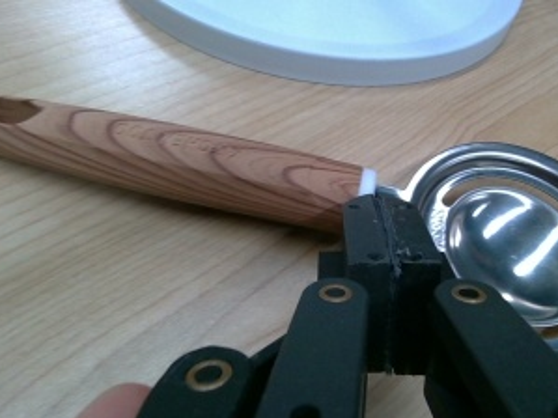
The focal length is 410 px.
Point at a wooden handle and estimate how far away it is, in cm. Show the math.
Location: (226, 172)
Endpoints: (146, 193), (161, 122)
Size in the image = sqrt((161 - 146)**2 + (193 - 122)**2) = 73 px
Actual size ~ 2.0 cm
Depth = focal length * actual size / size in the image = 410 * 2.0 / 73 = 11.2 cm
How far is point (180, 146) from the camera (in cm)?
10.6
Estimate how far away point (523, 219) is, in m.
0.14
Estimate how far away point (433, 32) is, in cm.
17.0
